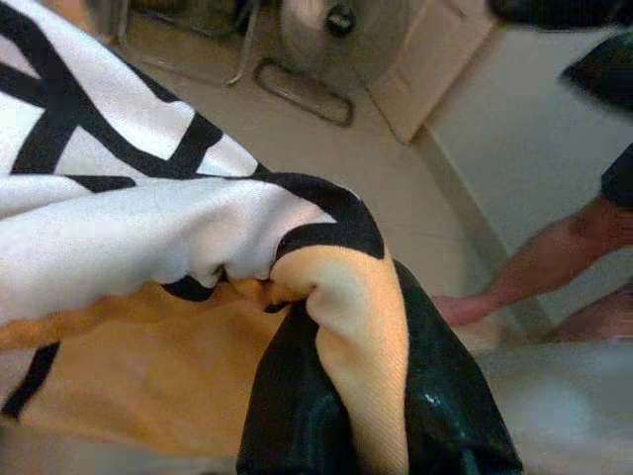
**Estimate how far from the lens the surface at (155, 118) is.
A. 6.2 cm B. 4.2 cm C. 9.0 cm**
C

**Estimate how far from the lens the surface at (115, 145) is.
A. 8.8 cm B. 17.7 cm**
A

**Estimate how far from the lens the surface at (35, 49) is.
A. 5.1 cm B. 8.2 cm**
B

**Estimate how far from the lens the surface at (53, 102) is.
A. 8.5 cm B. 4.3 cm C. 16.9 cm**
A

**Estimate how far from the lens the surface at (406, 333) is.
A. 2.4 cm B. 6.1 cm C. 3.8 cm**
B

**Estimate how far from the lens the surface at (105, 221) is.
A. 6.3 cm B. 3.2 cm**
A

